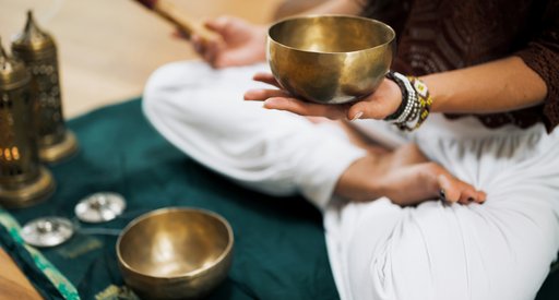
Q1. Looking at this photo, what's the depth of the stacked bracelet seen at 411,103 in inches? Answer in a sentence.
A1. The depth is 42.6 inches.

Q2. depth from camera for the brass singing bowl seen at 330,56
In inches, please. Tell me briefly.
A2. 39.5 inches.

Q3. camera to the decorative brass lantern seen at 45,92 distance pls
In inches, please. Tell me briefly.
A3. About 56.5 inches.

Q4. How far is the surface at 490,2 from me, looking through this camera in inches? Tell me briefly.
A4. 45.9 inches.

